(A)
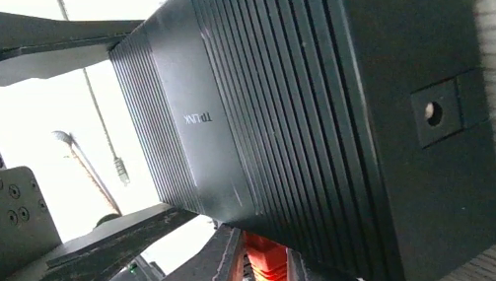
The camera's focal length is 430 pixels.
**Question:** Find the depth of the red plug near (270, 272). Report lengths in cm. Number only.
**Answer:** 13.4

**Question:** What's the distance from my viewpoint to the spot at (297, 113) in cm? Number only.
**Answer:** 7.8

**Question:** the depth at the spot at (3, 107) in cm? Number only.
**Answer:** 69.7

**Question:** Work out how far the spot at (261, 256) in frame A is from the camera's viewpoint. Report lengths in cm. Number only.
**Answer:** 13.2

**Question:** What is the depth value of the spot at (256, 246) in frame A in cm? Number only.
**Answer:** 13.4

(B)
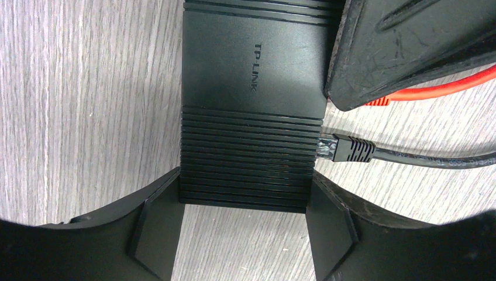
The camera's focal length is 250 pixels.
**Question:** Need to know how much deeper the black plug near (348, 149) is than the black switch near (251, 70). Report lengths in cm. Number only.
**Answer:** 2.3

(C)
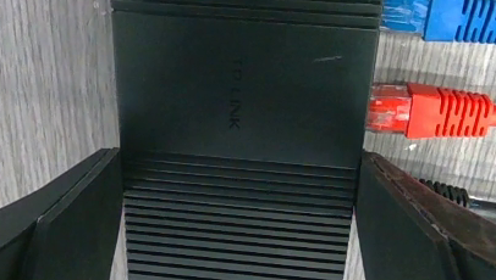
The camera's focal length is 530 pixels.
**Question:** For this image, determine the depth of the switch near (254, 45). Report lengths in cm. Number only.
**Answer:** 12.4

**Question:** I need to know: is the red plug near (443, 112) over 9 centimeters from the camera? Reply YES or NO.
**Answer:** YES

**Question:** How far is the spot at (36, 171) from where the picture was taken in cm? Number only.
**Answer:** 18.3

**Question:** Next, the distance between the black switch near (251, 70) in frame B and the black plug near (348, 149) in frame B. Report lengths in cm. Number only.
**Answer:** 6.5

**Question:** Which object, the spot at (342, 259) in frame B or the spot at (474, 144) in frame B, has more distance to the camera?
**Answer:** spot at (474, 144) in frame B

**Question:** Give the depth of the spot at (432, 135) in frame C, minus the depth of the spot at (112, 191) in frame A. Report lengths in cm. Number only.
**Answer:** -38.8

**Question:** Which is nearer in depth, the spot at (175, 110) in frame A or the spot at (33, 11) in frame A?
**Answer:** spot at (175, 110) in frame A

